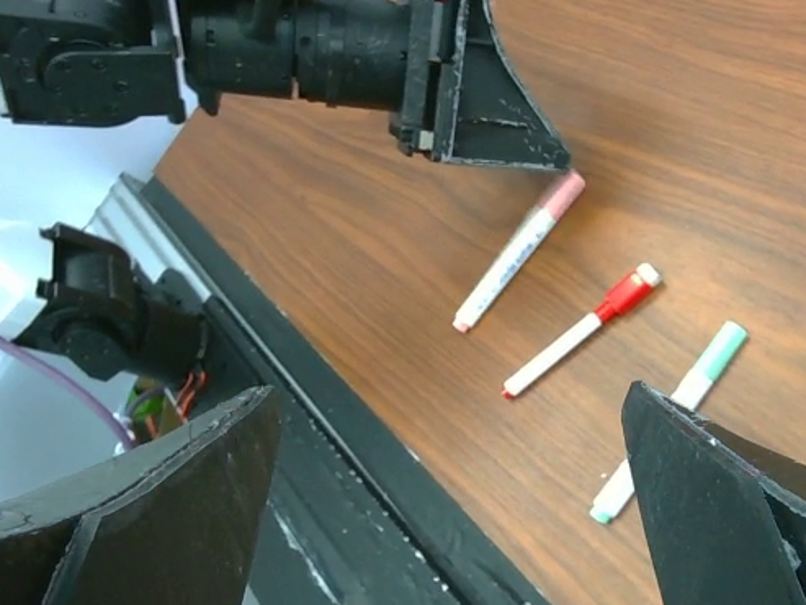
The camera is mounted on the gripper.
* **gap fingertips the pink-capped pen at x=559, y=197:** 285 millimeters
* **lateral gap from the fingertips to the red cap at x=640, y=283:** right: 104 millimeters
* **forward distance from the jaw tips along the gripper's pointing direction to the red cap at x=640, y=283:** 162 millimeters
